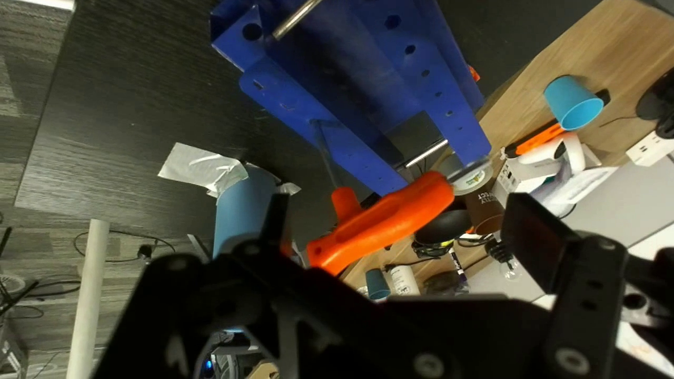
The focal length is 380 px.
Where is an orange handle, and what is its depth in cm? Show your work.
Pixel: (368, 230)
Opposite edges: (307, 248), (441, 174)
Size in pixels = √((441 - 307)² + (248 - 174)²) = 153 px
True size ≈ 7.3 cm
Distance from the camera = focal length × true size / size in pixels = 380 × 7.3 / 153 = 18.1 cm
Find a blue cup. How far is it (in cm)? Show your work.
Pixel: (574, 104)
Opposite edges: (550, 82), (589, 121)
Size in pixels = √((589 - 550)² + (121 - 82)²) = 55 px
True size ≈ 10.5 cm
Distance from the camera = focal length × true size / size in pixels = 380 × 10.5 / 55 = 72.5 cm
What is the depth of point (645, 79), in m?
0.81
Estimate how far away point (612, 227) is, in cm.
113.6
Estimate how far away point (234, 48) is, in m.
0.23
